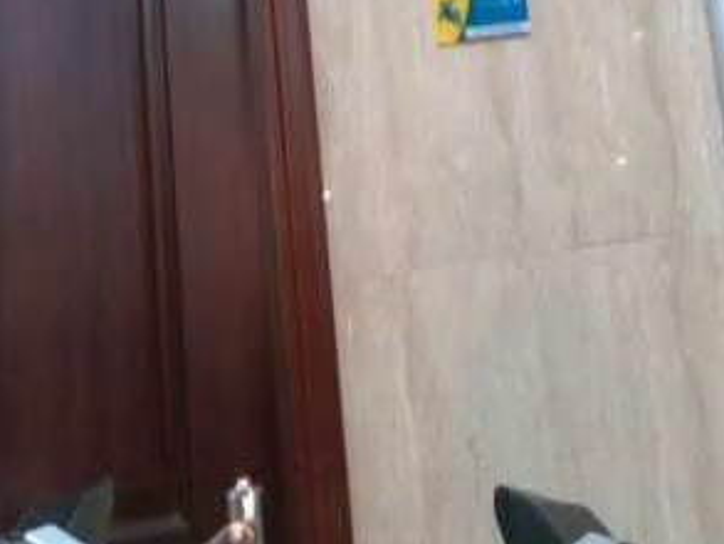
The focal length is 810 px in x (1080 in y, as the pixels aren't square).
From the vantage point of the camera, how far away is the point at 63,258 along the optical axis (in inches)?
39.83

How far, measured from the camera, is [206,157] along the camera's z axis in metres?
1.048

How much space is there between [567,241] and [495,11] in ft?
0.760

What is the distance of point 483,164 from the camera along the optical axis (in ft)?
3.247

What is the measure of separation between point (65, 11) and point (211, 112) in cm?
23.1

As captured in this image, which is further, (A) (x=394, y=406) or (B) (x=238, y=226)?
(B) (x=238, y=226)

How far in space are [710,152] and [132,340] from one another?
0.738 m

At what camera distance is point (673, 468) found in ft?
3.144

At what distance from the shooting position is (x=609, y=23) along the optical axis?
1032 millimetres

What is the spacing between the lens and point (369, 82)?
988mm

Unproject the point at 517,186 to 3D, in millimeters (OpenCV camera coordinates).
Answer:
(183, -78, 990)

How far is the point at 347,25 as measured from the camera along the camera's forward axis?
995 mm

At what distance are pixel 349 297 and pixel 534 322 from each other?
0.713 ft

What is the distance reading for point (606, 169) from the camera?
1006 mm

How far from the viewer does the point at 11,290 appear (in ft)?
3.277

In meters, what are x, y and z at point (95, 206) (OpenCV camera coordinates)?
(-0.355, -0.066, 1.025)

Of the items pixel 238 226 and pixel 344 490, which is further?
pixel 238 226

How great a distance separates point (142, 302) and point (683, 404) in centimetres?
65.8

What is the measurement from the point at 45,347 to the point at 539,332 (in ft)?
2.017

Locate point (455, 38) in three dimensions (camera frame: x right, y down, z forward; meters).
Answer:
(0.113, -0.219, 1.008)
